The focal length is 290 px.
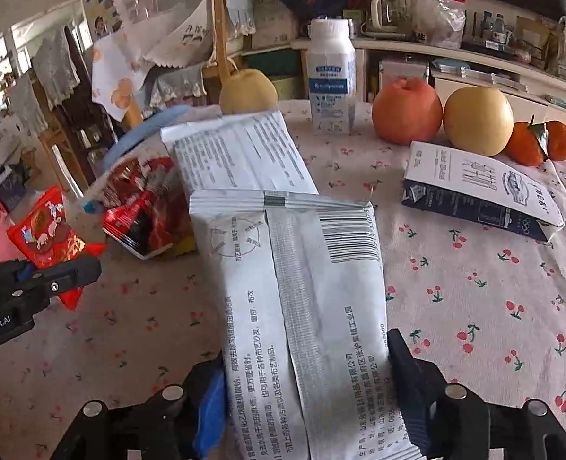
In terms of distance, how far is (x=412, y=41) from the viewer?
3.237 feet

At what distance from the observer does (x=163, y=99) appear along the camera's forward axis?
138.0cm

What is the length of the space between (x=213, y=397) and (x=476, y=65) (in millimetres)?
1463

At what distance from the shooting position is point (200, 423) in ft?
0.209

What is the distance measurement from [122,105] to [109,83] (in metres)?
0.140

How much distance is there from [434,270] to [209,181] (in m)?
0.155

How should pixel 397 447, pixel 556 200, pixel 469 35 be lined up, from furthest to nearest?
pixel 469 35, pixel 556 200, pixel 397 447

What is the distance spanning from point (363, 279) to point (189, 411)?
0.247 ft

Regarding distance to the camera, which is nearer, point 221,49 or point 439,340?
point 439,340

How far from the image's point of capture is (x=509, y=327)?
0.123 meters

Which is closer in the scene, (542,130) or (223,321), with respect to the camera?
(223,321)

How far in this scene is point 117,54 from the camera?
3.275 feet

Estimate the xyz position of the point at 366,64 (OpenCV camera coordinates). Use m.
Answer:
(0.347, -0.763, 1.128)

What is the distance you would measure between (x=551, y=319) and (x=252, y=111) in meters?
0.375

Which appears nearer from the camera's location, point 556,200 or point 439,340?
point 439,340

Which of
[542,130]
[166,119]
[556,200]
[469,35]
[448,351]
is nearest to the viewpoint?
[448,351]

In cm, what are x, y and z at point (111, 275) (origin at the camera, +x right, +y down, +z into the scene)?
(-14.9, 3.4, 21.7)

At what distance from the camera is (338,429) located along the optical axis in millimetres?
83

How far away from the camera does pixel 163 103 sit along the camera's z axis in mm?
1404

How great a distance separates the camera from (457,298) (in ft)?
0.481

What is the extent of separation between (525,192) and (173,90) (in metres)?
1.567

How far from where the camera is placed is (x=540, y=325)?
117 mm

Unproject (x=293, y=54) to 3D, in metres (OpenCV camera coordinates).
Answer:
(0.025, -0.875, 1.261)
